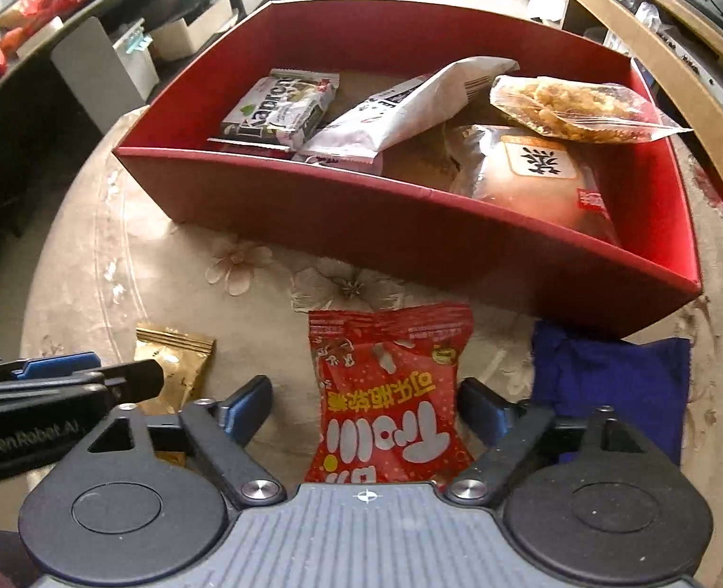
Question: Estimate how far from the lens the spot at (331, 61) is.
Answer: Roughly 23.7 centimetres

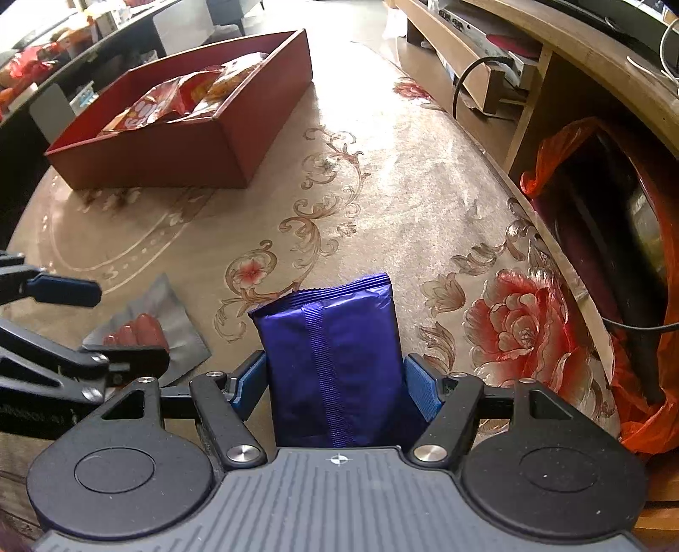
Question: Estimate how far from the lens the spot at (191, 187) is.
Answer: Roughly 23.5 centimetres

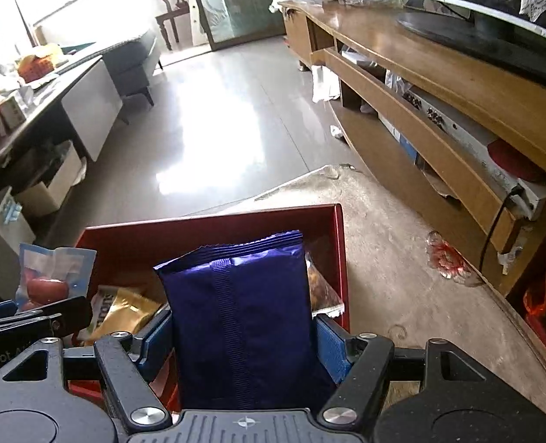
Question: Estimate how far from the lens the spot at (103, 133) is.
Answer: Roughly 110.4 centimetres

